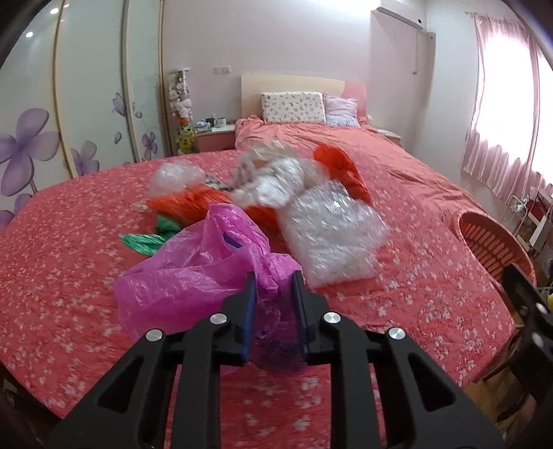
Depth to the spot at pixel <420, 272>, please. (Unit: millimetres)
188 mm
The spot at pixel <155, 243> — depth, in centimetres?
18.0 cm
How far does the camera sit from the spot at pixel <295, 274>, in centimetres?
11.2 cm
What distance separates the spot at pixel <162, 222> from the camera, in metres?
0.201 m
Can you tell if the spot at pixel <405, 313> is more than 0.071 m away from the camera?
yep
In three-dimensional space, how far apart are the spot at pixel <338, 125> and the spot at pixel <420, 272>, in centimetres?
219.0 cm
